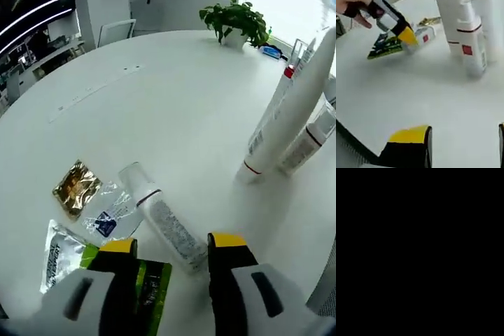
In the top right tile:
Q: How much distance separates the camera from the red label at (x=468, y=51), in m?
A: ~0.225 metres.
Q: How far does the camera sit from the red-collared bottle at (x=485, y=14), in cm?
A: ~21.0 centimetres.
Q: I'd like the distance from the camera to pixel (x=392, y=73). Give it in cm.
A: ~34.6 centimetres.
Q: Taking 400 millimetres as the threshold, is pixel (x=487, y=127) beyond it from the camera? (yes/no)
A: No.
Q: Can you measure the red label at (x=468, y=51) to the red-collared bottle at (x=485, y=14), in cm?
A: ~5.8 centimetres.
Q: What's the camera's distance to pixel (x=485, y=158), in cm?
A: ~16.1 centimetres.
